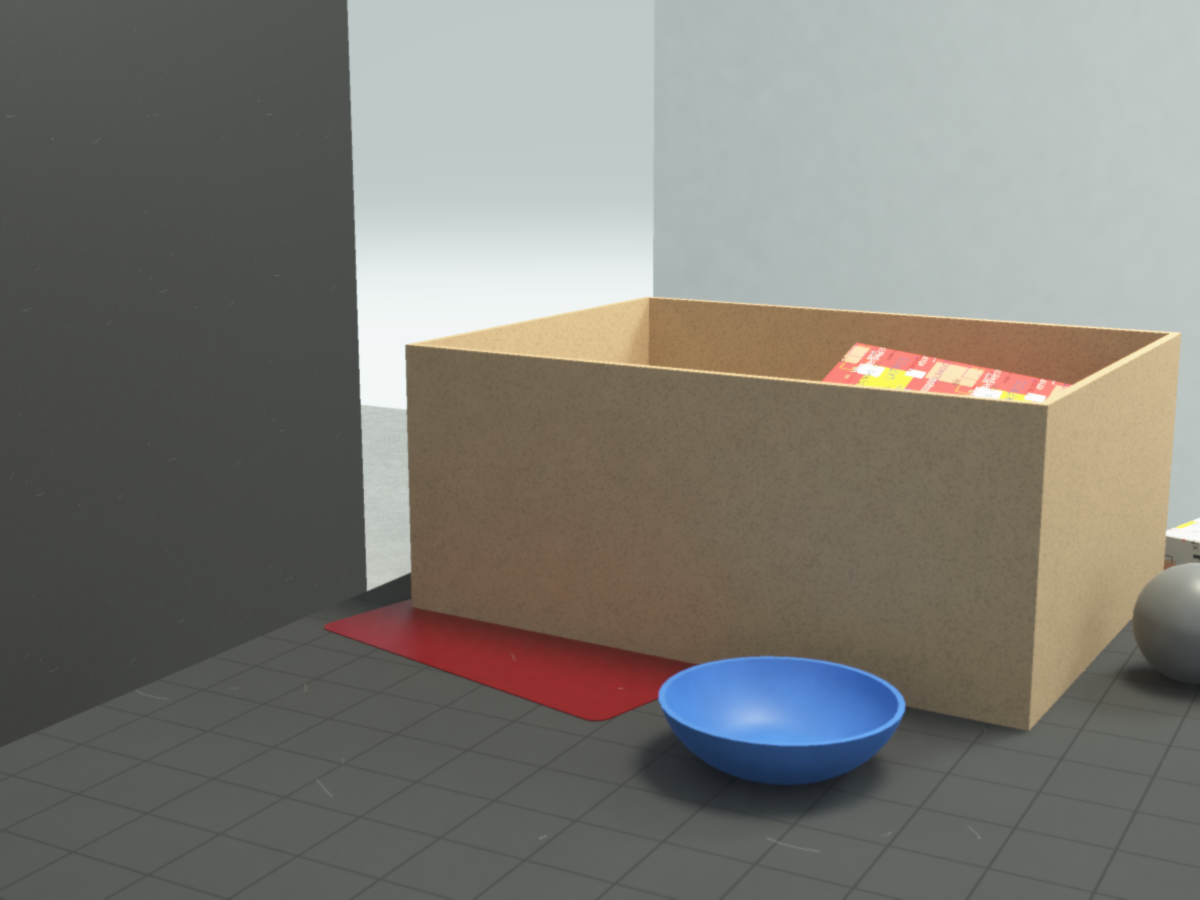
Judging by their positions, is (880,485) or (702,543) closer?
(880,485)

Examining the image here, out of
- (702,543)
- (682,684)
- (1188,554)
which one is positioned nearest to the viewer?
(682,684)

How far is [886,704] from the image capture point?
2.566ft

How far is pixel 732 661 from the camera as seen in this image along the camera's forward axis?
32.42 inches

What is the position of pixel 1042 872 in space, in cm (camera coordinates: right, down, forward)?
(18.6, 17.7, 66.6)

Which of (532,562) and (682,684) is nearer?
(682,684)

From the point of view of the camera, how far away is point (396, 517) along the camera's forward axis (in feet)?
16.346

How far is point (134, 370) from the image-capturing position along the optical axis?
1.296 m

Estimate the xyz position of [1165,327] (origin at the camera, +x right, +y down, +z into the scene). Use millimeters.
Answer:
(1489, -322, 4184)

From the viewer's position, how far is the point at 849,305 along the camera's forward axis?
17.371 feet

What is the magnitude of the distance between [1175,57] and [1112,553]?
11.516 feet

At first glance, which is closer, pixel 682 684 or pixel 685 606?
pixel 682 684

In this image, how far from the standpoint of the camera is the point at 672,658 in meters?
0.923

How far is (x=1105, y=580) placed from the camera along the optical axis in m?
0.924

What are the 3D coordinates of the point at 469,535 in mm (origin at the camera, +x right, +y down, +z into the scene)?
(-81, 53, 985)

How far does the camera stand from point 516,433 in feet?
3.125

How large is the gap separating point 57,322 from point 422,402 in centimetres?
39.2

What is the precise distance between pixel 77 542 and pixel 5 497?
8.3 cm

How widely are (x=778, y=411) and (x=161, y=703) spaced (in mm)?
368

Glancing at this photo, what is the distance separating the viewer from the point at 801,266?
5.496m

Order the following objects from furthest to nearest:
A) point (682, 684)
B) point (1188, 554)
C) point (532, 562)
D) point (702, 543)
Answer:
point (1188, 554) → point (532, 562) → point (702, 543) → point (682, 684)

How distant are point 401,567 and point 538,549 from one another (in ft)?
11.573

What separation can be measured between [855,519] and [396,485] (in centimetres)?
463.6
